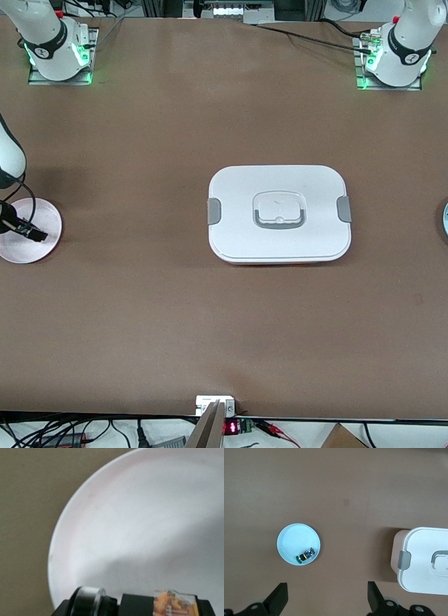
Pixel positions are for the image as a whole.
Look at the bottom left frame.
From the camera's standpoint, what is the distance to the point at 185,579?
0.603ft

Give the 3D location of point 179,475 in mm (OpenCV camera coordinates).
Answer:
(42, -36, 162)

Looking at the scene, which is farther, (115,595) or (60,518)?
(115,595)

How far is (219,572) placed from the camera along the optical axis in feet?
0.578

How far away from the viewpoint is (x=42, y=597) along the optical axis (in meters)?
0.219

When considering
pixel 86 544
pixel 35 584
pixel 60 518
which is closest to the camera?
pixel 60 518

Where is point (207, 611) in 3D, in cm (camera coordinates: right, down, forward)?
(4.8, 4.0, 12.9)

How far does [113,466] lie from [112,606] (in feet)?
0.254

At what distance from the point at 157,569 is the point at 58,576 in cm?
6.8

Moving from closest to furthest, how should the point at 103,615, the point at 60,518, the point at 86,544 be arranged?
the point at 103,615
the point at 60,518
the point at 86,544

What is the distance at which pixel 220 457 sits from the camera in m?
0.146

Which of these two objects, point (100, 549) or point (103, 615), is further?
point (100, 549)

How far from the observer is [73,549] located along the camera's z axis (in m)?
0.191

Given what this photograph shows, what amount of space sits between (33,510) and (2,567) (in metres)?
0.055

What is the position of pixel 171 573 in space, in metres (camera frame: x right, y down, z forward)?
(0.042, 0.029, 0.185)

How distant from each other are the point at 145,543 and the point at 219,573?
0.182 feet

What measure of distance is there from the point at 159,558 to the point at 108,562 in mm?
37

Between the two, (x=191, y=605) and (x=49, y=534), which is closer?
(x=191, y=605)

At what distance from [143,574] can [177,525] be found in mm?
44

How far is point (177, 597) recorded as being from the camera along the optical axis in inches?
5.66

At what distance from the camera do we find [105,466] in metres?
0.153

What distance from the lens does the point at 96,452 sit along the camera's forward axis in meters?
0.173

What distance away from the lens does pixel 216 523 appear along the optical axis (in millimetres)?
167
